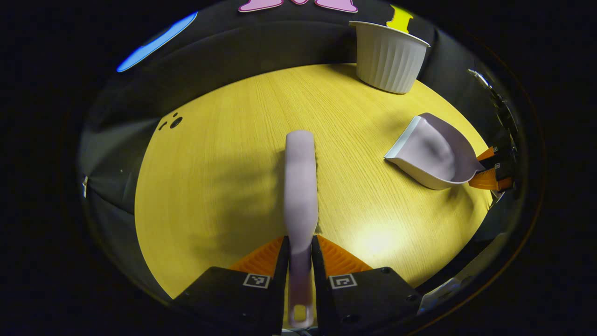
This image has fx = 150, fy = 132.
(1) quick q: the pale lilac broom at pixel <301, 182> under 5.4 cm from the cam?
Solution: No
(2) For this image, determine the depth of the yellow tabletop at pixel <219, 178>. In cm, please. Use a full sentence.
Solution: The depth of the yellow tabletop at pixel <219, 178> is 23.6 cm.
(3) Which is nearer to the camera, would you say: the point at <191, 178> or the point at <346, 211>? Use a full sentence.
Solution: Between the point at <191, 178> and the point at <346, 211>, the one that comes first in depth is the point at <346, 211>.
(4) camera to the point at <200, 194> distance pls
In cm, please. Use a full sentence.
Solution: The range from the camera to the point at <200, 194> is 22.2 cm.
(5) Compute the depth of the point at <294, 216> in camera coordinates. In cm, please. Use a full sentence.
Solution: In this image, the depth of the point at <294, 216> is roughly 11.8 cm.
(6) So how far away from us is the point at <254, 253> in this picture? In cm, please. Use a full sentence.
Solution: The photo places the point at <254, 253> at a depth of 10.1 cm.
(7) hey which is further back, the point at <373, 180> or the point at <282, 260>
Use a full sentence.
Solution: Ranking the point at <373, 180> and the point at <282, 260> by depth, the farther comes out as the point at <373, 180>.
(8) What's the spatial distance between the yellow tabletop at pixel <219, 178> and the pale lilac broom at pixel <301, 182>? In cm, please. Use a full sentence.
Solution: Measured in 3D, the distance from the yellow tabletop at pixel <219, 178> to the pale lilac broom at pixel <301, 182> is 17.6 cm.
